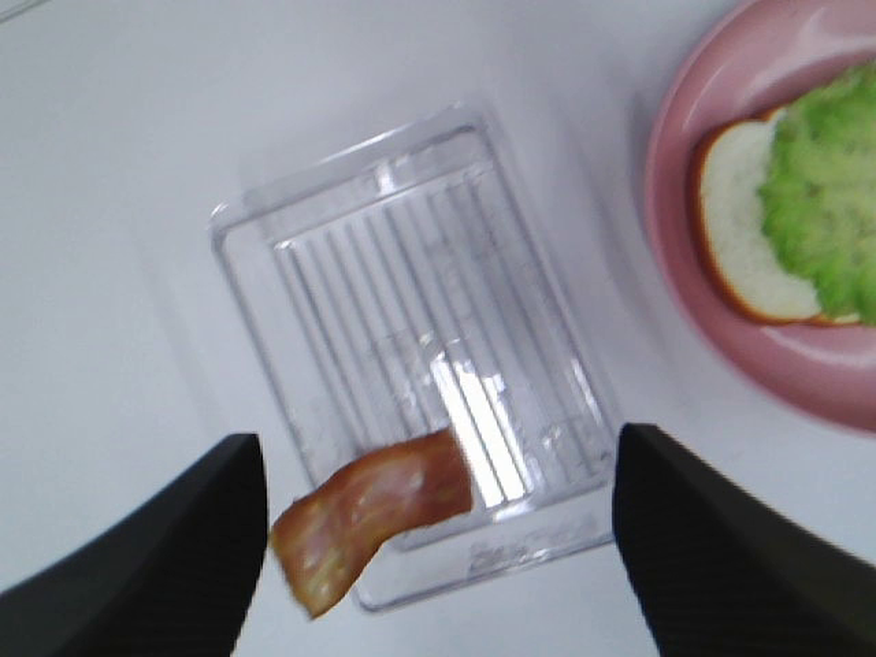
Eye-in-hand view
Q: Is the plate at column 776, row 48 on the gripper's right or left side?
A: right
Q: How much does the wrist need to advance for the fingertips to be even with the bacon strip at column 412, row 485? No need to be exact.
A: 18 cm
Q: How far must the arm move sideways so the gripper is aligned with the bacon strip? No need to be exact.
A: left by 1 cm
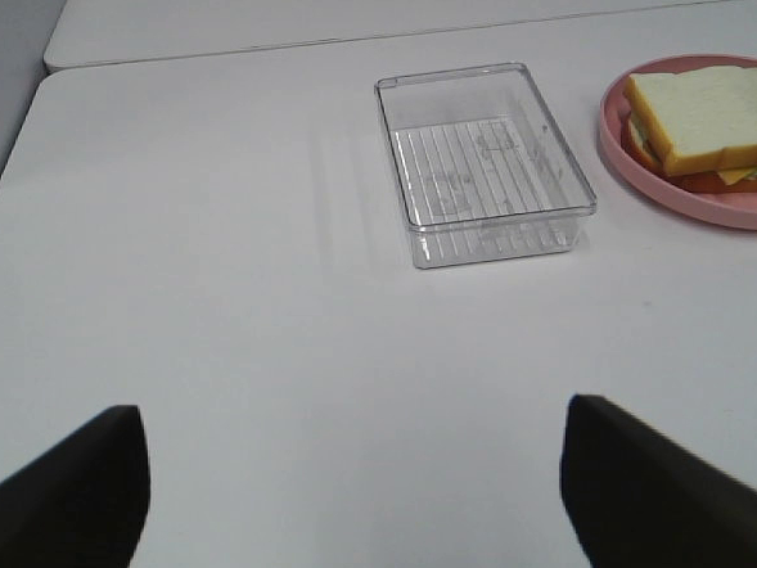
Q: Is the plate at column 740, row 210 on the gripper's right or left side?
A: right
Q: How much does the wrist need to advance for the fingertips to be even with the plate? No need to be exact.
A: 34 cm
